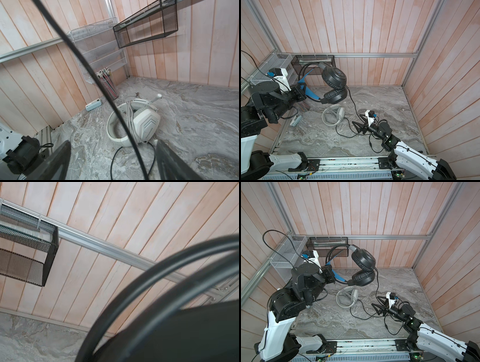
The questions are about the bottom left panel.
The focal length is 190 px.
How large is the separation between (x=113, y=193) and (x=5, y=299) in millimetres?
527

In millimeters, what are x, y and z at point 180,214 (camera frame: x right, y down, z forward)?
(180, -165, 703)

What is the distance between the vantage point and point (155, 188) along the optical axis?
2.077ft

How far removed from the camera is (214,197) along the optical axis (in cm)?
70.3

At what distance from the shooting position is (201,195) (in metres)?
0.69

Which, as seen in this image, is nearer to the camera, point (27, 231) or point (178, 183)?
point (27, 231)

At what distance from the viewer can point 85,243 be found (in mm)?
609

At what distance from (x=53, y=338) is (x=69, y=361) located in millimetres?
104

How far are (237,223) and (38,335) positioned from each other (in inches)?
30.87

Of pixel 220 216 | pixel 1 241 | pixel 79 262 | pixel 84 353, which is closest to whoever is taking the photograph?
pixel 84 353

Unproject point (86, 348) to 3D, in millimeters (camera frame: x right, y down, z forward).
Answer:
(-13, 29, 75)

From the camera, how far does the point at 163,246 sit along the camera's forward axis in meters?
0.76

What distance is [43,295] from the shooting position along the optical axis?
0.72m

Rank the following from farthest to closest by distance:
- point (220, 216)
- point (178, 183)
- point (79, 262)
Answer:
point (220, 216) > point (79, 262) > point (178, 183)

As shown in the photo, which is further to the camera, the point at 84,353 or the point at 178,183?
the point at 178,183

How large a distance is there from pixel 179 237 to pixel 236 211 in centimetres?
17.5

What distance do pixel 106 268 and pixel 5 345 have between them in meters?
0.44

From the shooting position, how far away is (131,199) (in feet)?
2.06

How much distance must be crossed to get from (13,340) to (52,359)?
0.504ft

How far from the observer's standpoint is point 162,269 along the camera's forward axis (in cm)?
7.5

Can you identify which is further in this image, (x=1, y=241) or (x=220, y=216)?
(x=220, y=216)

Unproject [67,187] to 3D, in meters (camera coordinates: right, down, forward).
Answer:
(-0.150, -0.218, 0.550)

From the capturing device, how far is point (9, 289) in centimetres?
66.4
